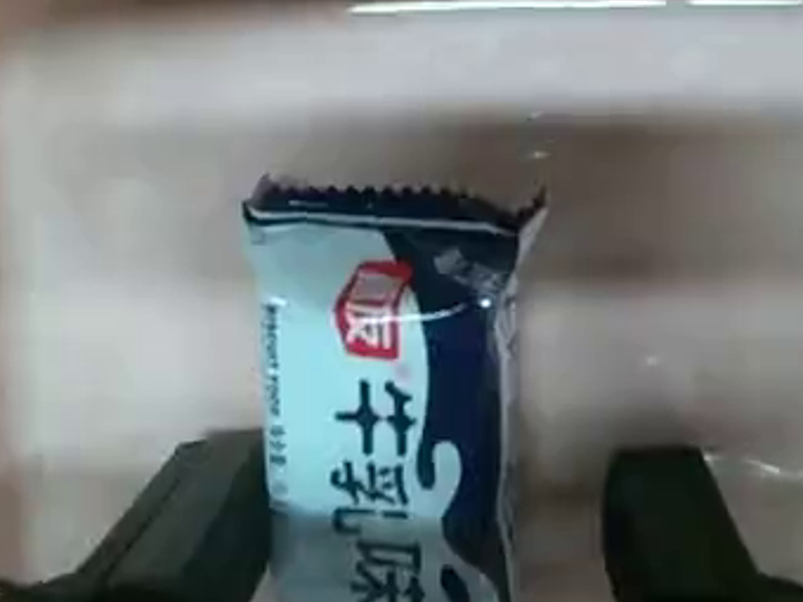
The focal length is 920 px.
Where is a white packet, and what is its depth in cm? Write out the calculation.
Pixel: (393, 416)
Edges: (265, 456), (508, 465)
Size in the image = sqrt((508 - 265)^2 + (465 - 456)^2) = 243 px
Actual size: about 3.9 cm
Depth = focal length * actual size / size in the image = 920 * 3.9 / 243 = 14.8 cm
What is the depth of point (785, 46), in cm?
14.9
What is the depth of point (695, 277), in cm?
15.6
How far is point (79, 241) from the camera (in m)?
0.16
